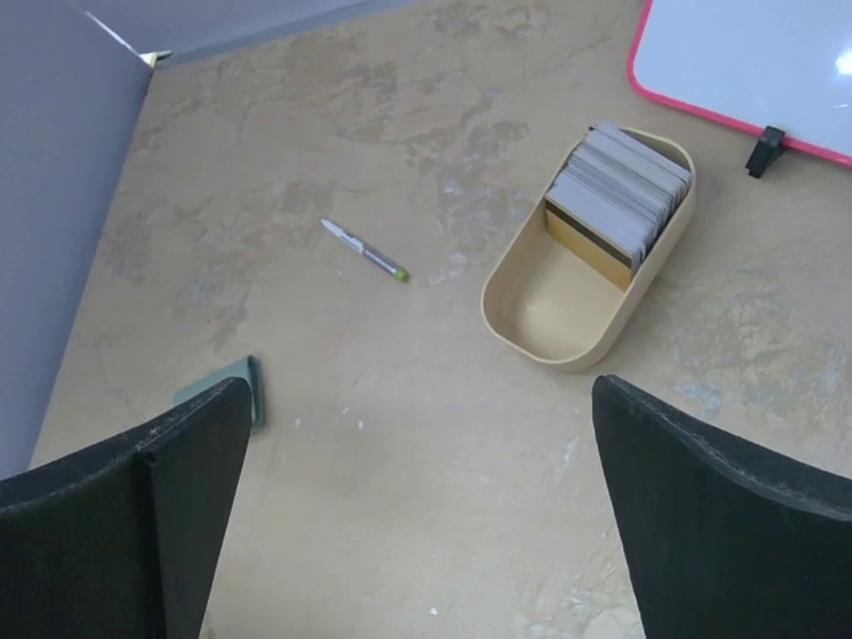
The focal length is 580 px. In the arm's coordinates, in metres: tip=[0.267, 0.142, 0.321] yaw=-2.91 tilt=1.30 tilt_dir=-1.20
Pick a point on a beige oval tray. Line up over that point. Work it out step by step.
Beige oval tray: at (558, 312)
Going straight down, the gripper lands at: (623, 491)
Offset right in the picture ≈ -0.032 m
Offset up in the picture ≈ 0.140 m
Picture right, in the arm's axes = (cos(yaw), sin(yaw)) = (cos(-2.91), sin(-2.91)) = (-0.973, -0.230)
Picture up, in the arm's axes = (-sin(yaw), cos(yaw)) = (0.230, -0.973)
Move = offset right × picture right + offset up × picture up = -0.032 × (-0.973, -0.230) + 0.140 × (0.230, -0.973) = (0.063, -0.129) m
Target = tip + move = (0.267, 0.142) + (0.063, -0.129) = (0.330, 0.013) m
Length of the move = √(0.063² + (-0.129)²) = 0.144 m
Lined up to begin with (within 0.02 m)? 0.144 ≥ 0.02, so no
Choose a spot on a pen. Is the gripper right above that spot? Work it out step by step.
Pen: at (362, 246)
Going straight down, the gripper lands at: (623, 491)
Offset right in the picture ≈ -0.213 m
Offset up in the picture ≈ 0.239 m
Picture right, in the arm's axes = (cos(yaw), sin(yaw)) = (cos(-2.91), sin(-2.91)) = (-0.973, -0.230)
Picture up, in the arm's axes = (-sin(yaw), cos(yaw)) = (0.230, -0.973)
Move = offset right × picture right + offset up × picture up = -0.213 × (-0.973, -0.230) + 0.239 × (0.230, -0.973) = (0.262, -0.184) m
Target = tip + move = (0.267, 0.142) + (0.262, -0.184) = (0.529, -0.042) m
Length of the move = √(0.262² + (-0.184)²) = 0.320 m
Lined up (within 0.02 m)? 0.320 ≥ 0.02, so no
